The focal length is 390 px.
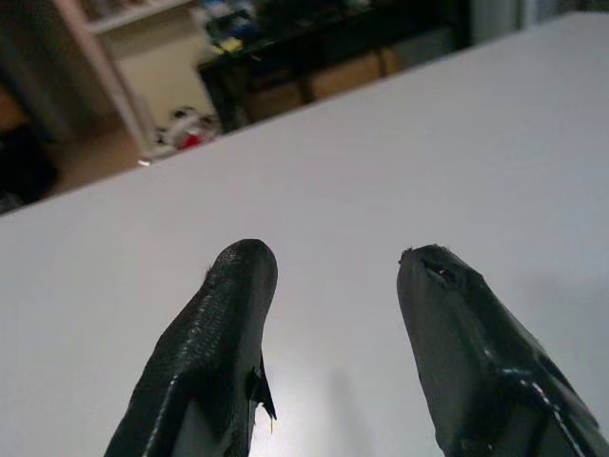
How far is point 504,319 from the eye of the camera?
64 millimetres

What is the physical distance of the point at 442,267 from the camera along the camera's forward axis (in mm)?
78

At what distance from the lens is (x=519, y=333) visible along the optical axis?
0.062 metres

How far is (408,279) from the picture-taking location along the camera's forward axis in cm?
9.4

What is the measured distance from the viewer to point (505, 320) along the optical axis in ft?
0.210

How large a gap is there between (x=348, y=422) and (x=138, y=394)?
0.153m

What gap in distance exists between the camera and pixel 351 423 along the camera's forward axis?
0.610 feet

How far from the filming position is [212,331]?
2.52 inches

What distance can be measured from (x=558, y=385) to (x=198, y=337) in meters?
0.057

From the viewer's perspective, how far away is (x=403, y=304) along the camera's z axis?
10.0cm

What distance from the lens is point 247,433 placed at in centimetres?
7.5

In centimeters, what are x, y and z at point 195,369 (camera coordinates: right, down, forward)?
(-1.7, 2.2, 5.9)

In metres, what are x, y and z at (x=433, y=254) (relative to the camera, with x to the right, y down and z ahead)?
(0.027, 0.006, 0.084)

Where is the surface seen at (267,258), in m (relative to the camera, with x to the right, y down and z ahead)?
(-0.009, 0.008, 0.094)

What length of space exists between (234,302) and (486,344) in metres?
0.043

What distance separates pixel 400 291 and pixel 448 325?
0.032m
